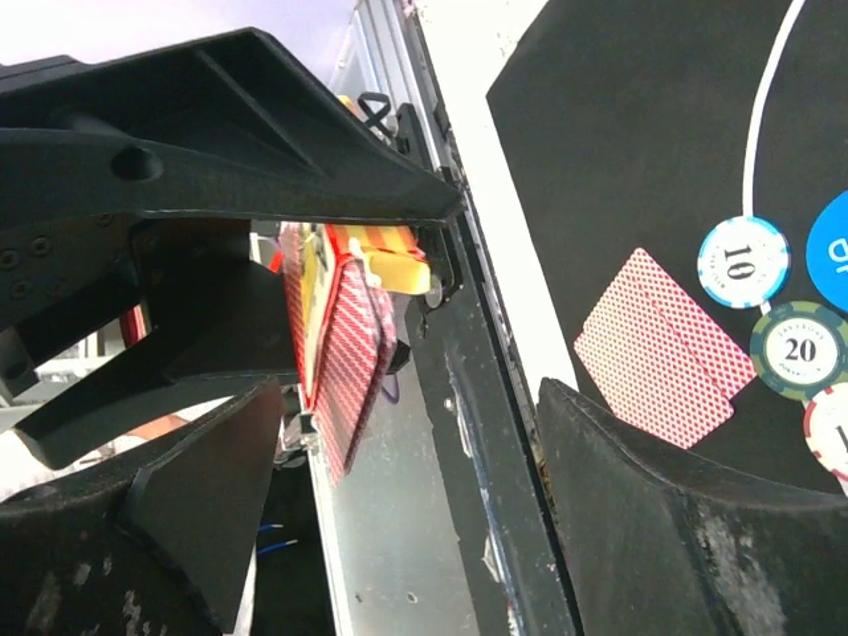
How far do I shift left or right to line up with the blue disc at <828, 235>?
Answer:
0.16 m to the right.
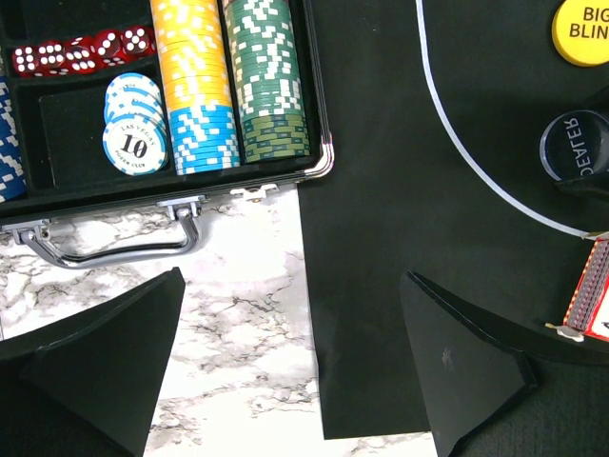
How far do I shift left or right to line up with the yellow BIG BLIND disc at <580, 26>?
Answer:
0.19 m to the right.
